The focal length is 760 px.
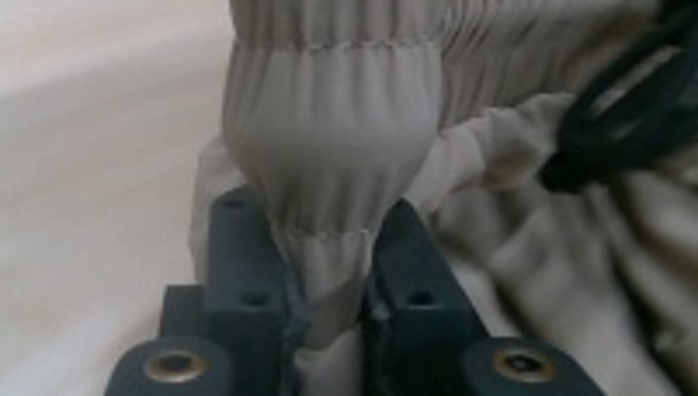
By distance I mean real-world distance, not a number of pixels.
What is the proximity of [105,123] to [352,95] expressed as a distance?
0.146 meters

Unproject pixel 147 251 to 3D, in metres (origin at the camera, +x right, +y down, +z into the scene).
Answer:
(-0.053, 0.014, 0.191)

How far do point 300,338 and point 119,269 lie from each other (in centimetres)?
10.6

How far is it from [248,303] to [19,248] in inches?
4.46

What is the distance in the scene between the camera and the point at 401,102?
0.293ft

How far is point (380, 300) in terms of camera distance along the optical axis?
86 mm

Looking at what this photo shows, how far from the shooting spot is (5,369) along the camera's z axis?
0.153 metres

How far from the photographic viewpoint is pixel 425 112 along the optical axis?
9.1cm

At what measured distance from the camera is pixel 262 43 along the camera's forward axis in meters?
0.089

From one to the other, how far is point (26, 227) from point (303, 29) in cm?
12.1

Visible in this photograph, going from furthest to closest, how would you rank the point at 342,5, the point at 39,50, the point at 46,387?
the point at 39,50 → the point at 46,387 → the point at 342,5

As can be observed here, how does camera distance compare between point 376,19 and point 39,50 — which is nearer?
point 376,19

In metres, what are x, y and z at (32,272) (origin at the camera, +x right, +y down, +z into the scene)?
(-0.076, 0.018, 0.171)

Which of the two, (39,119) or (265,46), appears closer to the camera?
(265,46)

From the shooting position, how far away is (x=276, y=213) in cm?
9.5

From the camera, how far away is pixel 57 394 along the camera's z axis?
0.155 meters

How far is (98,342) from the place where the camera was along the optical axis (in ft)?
0.550

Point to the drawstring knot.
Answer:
(696,26)

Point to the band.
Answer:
[331, 130]
